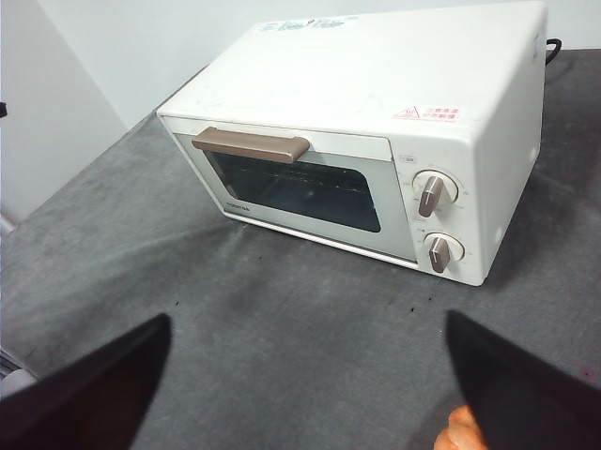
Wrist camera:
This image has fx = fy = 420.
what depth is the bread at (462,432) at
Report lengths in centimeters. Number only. 30.9
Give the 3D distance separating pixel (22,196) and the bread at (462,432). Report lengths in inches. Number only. 60.8
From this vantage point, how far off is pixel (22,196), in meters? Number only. 1.406
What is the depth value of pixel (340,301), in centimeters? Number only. 47.4
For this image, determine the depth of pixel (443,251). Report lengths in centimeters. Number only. 37.4
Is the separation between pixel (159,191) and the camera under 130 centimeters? Yes.
